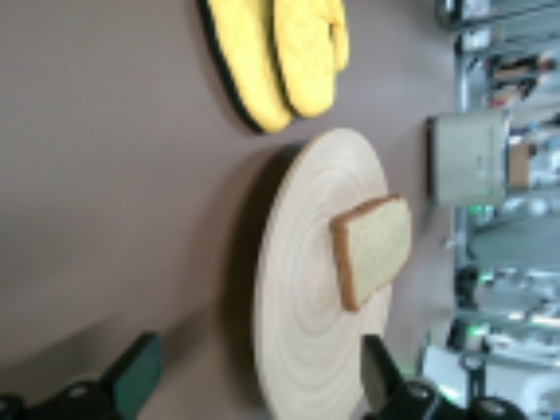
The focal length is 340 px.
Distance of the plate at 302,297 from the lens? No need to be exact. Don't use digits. Thirty-two centimetres
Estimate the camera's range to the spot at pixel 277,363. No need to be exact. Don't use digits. Twenty-six centimetres
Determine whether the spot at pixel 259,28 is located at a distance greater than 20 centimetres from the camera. Yes
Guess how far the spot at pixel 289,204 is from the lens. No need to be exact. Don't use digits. Twenty-seven centimetres
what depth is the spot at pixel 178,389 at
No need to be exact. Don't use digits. Twenty-two centimetres
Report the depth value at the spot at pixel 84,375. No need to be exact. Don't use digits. Seventeen centimetres
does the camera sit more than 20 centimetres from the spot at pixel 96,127 No
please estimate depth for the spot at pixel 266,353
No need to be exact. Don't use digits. Twenty-three centimetres
